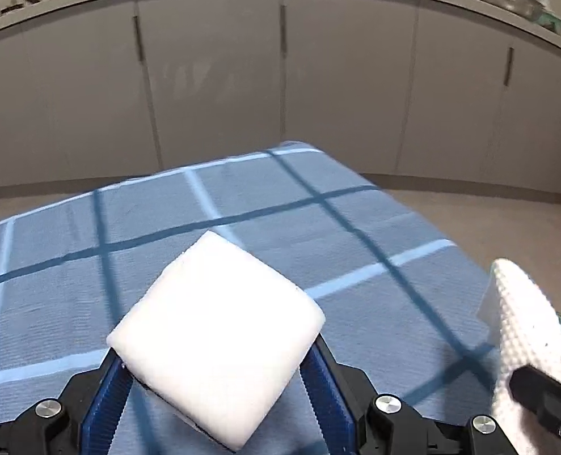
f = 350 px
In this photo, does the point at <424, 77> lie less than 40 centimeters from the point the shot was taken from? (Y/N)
N.
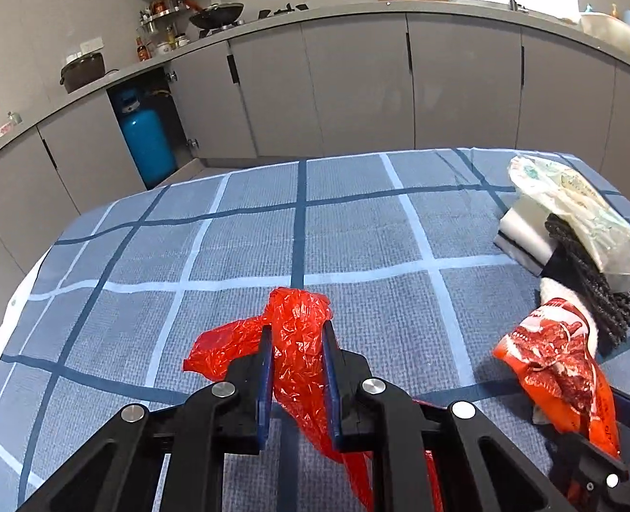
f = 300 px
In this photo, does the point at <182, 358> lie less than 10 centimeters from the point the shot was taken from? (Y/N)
N.
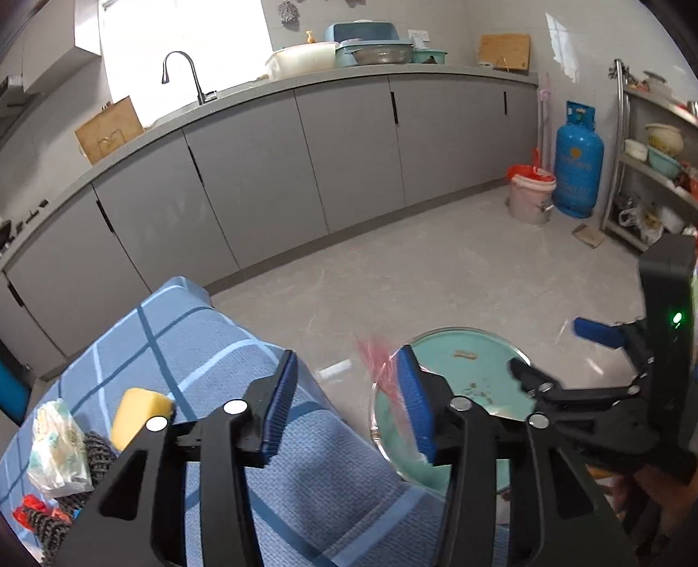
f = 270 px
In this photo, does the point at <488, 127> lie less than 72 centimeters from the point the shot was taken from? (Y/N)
N.
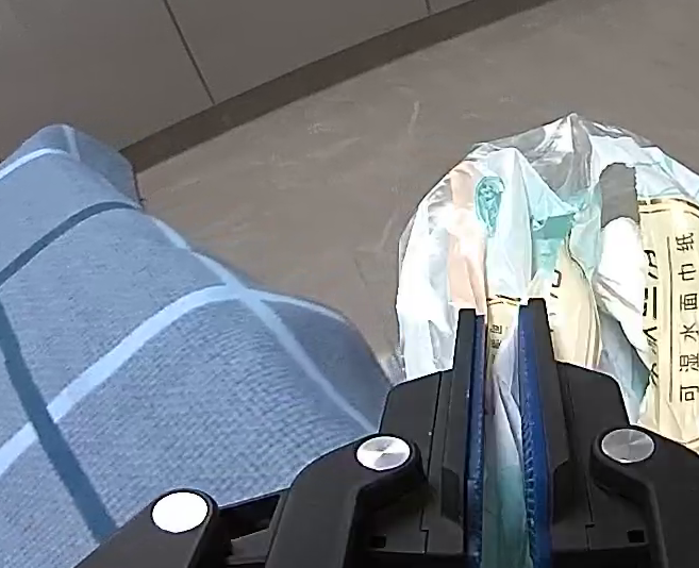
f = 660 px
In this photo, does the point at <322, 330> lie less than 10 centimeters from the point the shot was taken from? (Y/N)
N.
